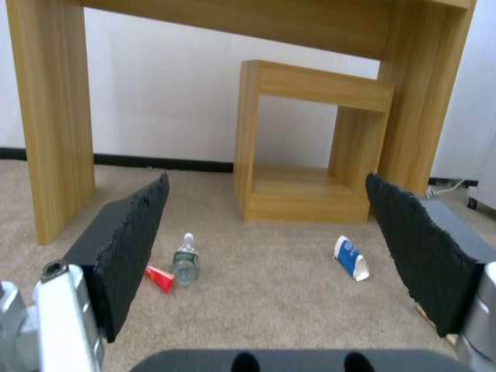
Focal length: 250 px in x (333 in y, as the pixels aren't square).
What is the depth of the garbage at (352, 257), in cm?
78.6
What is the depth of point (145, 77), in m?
1.263
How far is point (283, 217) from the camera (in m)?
1.048
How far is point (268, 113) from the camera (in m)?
1.422
